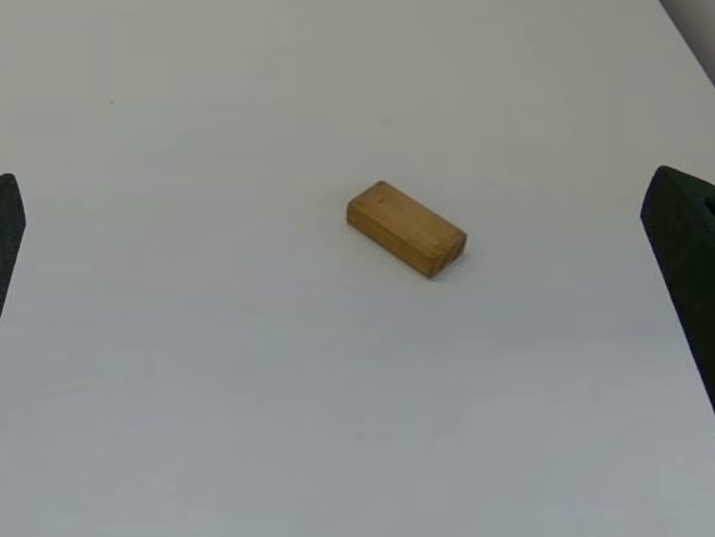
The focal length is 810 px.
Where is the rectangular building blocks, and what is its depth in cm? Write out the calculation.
Pixel: (407, 230)
Edge pixels: (358, 195), (454, 261)
Size in pixels = sqrt((454 - 358)^2 + (261 - 195)^2) = 116 px
Actual size: about 5.9 cm
Depth = focal length * actual size / size in pixels = 810 * 5.9 / 116 = 41.2 cm
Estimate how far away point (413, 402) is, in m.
0.334
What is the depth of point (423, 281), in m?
0.386
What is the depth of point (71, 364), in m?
0.351
